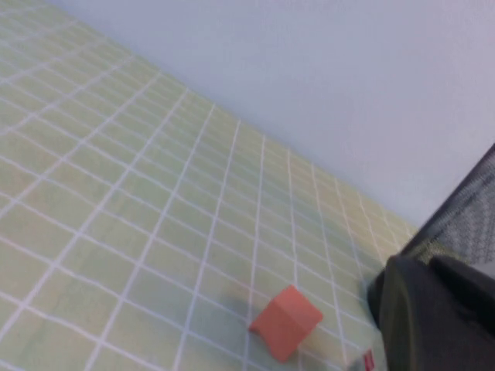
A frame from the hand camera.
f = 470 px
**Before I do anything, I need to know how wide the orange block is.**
My estimate is 0.047 m.

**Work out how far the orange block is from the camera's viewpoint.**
Looks like 0.346 m.

